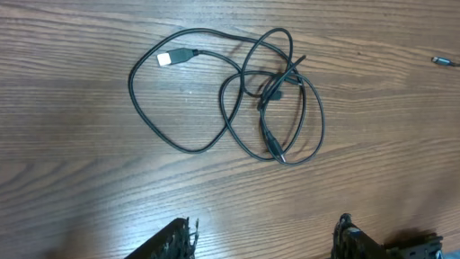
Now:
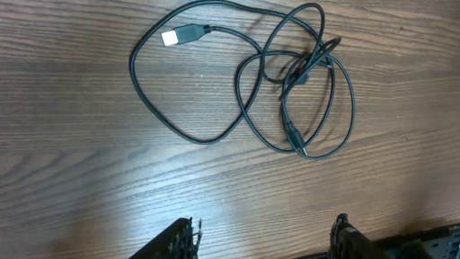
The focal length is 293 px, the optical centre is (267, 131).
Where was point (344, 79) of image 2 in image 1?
[314, 96]
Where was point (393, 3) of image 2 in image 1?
[350, 33]
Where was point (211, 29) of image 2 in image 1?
[199, 52]
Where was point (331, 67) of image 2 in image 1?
[301, 85]
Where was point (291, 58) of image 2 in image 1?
[267, 78]
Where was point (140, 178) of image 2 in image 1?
[133, 186]
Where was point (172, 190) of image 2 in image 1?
[163, 198]
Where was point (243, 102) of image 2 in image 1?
[227, 116]
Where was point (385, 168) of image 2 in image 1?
[358, 178]
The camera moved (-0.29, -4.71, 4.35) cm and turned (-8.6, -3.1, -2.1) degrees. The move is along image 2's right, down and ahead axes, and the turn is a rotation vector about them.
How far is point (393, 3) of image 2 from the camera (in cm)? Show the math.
In image 1: (350, 33)
Lens distortion: small
Corrected for the turn = (350, 33) rotated by (8.6, 3.1, 2.1) degrees = (378, -17)
Disparity in y = -17 − 3 = -20 px
Pixels from centre = -17 − 131 = -148 px
Depth = (focal length × move down − pixels from centre × move ahead) ÷ disparity = (293 × (-4.71) − (-148) × 4.35) ÷ (-20) = (-1380.03 − (-643.8)) ÷ (-20) = -736.23 ÷ (-20) = 36.8 cm
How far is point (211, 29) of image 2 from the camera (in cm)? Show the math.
In image 1: (199, 52)
Lens distortion: small
Corrected for the turn = (199, 52) rotated by (8.6, 3.1, 2.1) degrees = (216, 1)
Disparity in y = 1 − 29 = -28 px
Pixels from centre = 1 − 131 = -130 px
Depth = (focal length × move down − pixels from centre × move ahead) ÷ disparity = (293 × (-4.71) − (-130) × 4.35) ÷ (-28) = (-1380.03 − (-565.5)) ÷ (-28) = -814.53 ÷ (-28) = 29.1 cm
